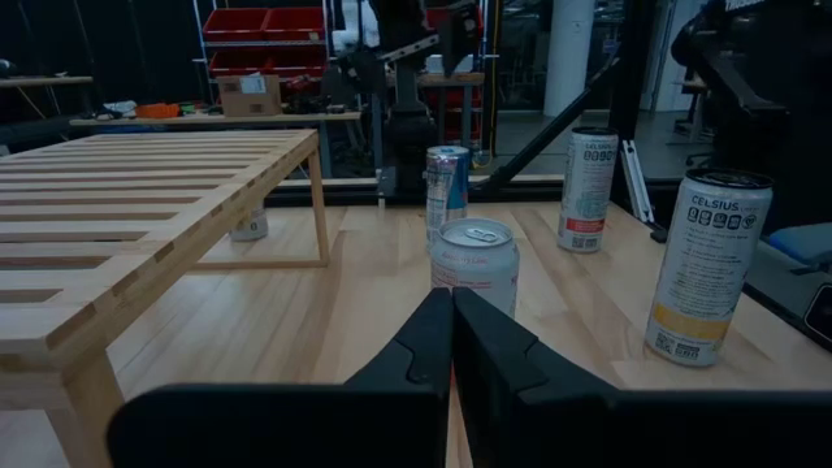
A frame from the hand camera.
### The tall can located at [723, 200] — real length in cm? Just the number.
15.8

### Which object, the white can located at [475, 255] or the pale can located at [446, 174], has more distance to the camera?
pale can

